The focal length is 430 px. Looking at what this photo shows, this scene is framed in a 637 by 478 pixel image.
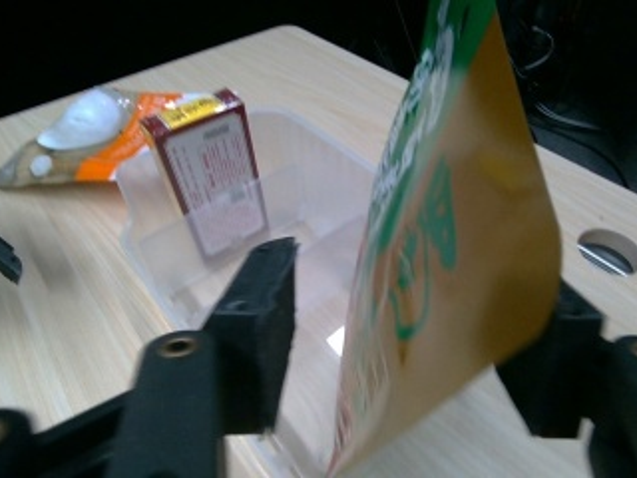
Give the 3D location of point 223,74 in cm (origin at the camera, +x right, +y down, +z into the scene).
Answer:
(-12.1, -21.1, 56.3)

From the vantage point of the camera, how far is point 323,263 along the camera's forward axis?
28.7 centimetres

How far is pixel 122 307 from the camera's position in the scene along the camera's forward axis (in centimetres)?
32.4

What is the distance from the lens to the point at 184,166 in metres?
0.272

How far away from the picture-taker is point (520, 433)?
24.6cm

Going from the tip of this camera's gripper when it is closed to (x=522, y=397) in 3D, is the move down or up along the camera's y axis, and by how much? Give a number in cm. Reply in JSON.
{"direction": "down", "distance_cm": 2.3}

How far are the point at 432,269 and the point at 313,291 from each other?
8.84 inches

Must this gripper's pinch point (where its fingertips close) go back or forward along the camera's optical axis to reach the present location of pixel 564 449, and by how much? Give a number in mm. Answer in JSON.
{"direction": "forward", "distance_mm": 127}

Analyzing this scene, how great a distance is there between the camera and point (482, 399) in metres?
0.260

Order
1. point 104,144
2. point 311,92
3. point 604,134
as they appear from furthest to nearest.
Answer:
point 604,134 > point 311,92 > point 104,144

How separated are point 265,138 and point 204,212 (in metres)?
0.080

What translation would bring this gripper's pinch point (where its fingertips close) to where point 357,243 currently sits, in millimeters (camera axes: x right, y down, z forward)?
(12, -3, 187)

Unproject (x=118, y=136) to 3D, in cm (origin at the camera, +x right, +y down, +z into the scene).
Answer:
(-19.2, -9.9, 42.7)

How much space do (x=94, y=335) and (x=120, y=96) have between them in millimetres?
260

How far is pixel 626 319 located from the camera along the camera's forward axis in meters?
0.291

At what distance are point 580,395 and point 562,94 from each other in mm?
1886

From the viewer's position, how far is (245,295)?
8.0cm

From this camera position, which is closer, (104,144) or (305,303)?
(305,303)

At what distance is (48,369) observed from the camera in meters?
0.294

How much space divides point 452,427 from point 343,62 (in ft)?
1.556

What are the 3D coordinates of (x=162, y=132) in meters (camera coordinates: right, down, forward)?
(-0.089, -0.061, 0.252)

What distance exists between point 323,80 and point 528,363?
20.32 inches

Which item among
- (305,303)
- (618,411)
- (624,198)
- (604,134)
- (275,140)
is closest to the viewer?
(618,411)

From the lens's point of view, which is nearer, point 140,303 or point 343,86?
point 140,303

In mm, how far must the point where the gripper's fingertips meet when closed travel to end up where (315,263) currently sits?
170

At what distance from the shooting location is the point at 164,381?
62 mm
